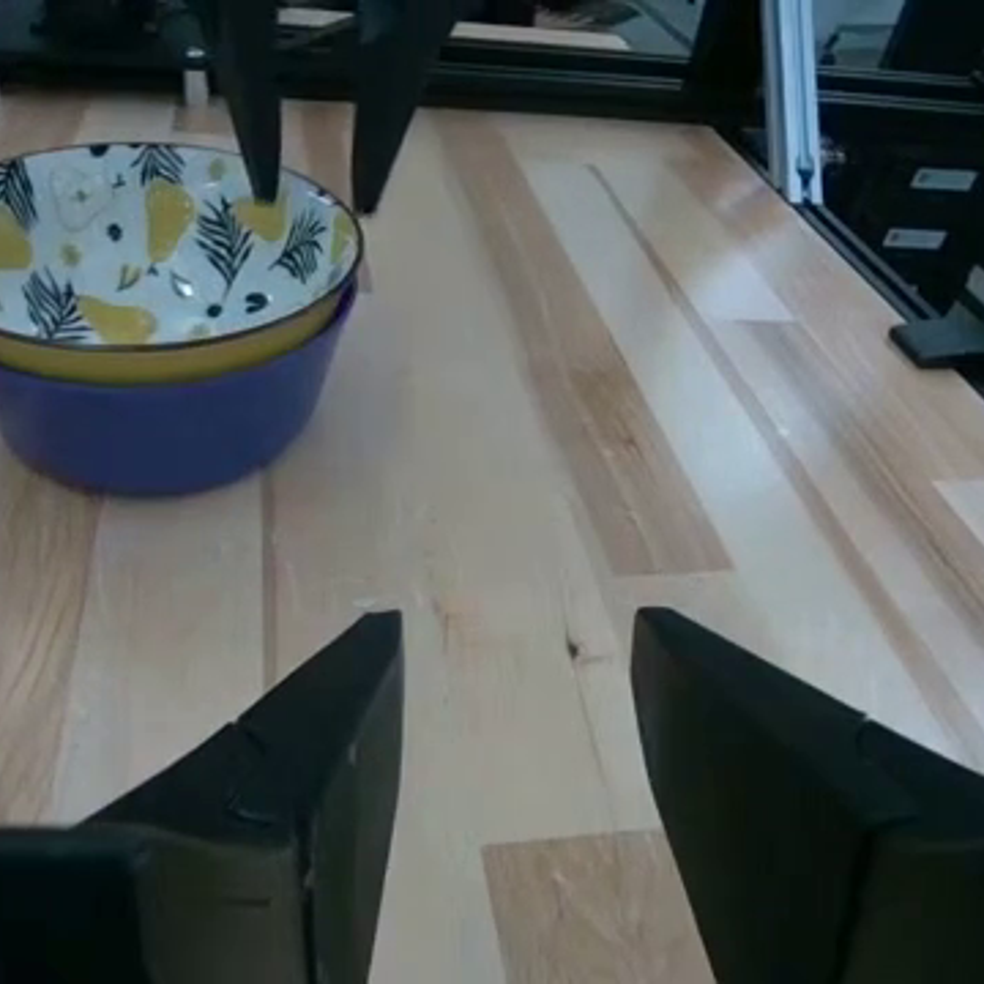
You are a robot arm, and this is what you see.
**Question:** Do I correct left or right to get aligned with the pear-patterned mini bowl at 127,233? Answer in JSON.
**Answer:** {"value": "left"}

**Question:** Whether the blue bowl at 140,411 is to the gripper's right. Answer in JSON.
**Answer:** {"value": false}

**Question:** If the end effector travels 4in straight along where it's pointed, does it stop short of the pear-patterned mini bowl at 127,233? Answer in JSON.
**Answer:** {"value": true}

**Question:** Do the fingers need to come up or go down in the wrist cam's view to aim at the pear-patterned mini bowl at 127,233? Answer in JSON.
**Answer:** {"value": "up"}

